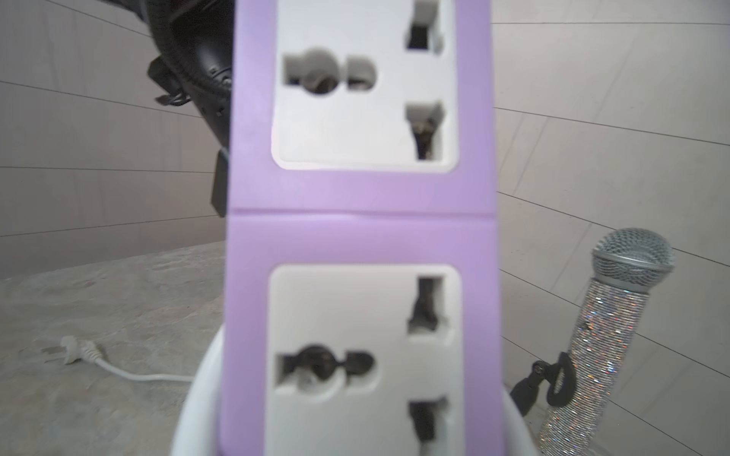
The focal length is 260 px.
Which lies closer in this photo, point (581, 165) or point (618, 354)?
point (618, 354)

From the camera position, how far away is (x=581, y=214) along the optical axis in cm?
43.3

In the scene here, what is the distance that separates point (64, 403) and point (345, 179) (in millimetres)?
501

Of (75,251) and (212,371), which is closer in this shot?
(212,371)

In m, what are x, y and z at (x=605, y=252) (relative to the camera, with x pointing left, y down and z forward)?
(-0.230, 0.010, 0.234)

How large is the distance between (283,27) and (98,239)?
0.809 metres

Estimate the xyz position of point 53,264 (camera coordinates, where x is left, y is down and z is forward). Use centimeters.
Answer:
(65.7, 4.7, 55.4)

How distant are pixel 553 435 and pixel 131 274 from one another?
77.3 cm

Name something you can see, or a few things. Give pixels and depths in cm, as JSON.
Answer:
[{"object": "power strip", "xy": [359, 212], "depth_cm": 5.3}, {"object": "plug", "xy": [73, 350], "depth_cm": 38.1}]

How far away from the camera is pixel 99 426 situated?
0.311 meters

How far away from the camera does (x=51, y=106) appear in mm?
485

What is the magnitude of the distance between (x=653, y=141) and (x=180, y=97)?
59.1 cm

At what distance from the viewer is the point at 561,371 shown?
28.0 cm

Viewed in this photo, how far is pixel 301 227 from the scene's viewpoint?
5.3 cm

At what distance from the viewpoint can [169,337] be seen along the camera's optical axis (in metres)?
0.443

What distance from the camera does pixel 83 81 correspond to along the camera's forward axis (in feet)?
1.657

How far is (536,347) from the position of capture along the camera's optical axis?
50.0cm

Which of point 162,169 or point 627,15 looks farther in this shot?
point 162,169
